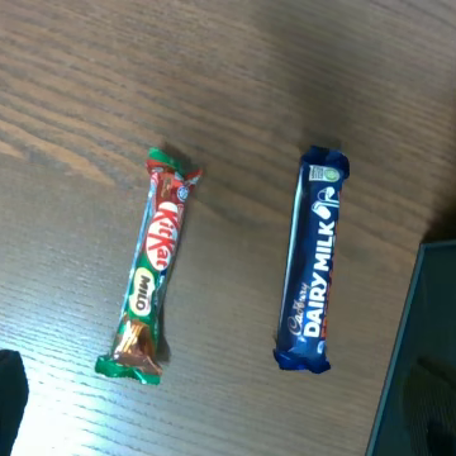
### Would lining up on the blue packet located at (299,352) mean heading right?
Yes

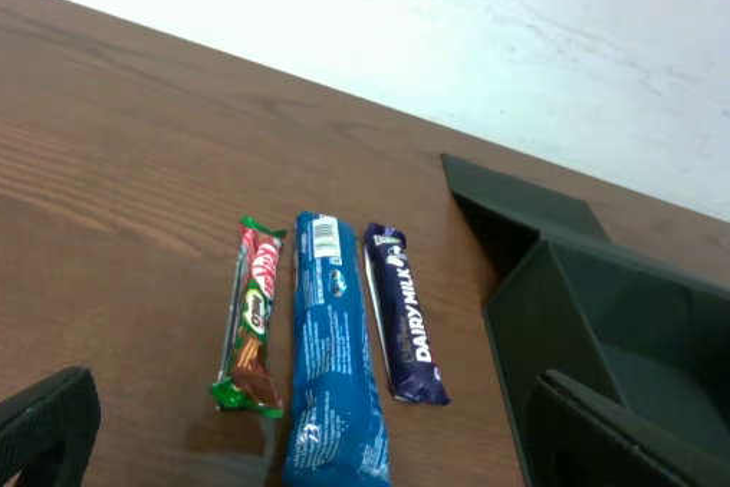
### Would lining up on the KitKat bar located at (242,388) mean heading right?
No

